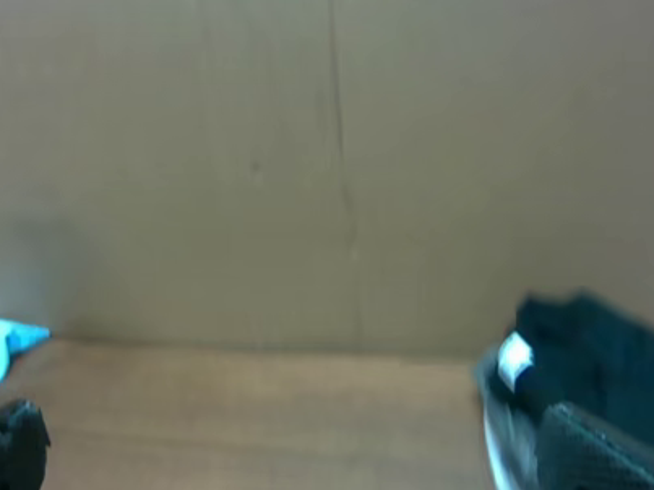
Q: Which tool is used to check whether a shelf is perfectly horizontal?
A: A spirit level
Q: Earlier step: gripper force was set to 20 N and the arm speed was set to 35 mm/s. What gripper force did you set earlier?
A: The gripper force was set to 20 N.
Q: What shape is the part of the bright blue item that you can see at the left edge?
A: Pointed, tapering to the right
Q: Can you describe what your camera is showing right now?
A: A blurry view of a plain brownish wall above a light brown surface, with a bright blue item at the left edge and a dark bundle with a white patch at the lower right.
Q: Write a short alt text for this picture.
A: Blurry close view of a mostly bare surface against a brownish backdrop, with a few items at the edges.
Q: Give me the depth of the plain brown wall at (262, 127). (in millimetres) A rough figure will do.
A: 573 millimeters
